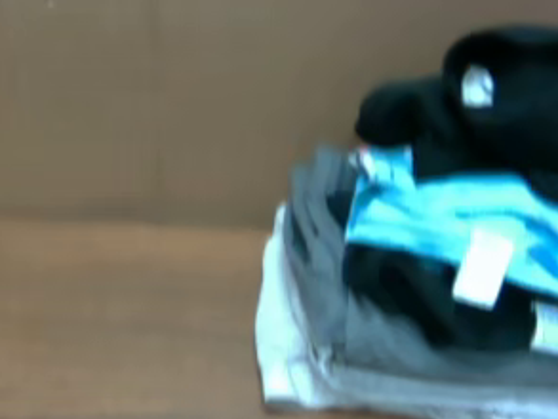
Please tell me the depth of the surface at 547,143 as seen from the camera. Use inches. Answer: 18.7 inches
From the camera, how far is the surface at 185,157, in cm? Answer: 67.0 centimetres
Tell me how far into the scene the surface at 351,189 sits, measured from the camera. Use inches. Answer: 23.4 inches
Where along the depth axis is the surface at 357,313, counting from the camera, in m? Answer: 0.469 metres
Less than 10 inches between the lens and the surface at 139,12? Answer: no
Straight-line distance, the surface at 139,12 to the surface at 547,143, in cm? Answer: 36.3 centimetres
